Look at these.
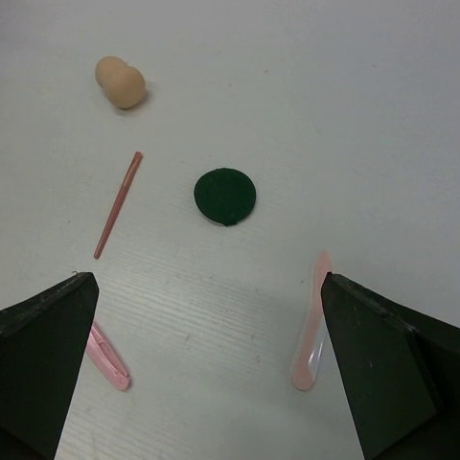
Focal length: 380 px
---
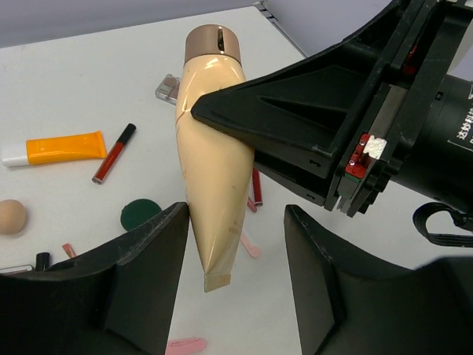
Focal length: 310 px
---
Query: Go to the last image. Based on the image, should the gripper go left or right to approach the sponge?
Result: Left.
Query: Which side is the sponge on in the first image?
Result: Left.
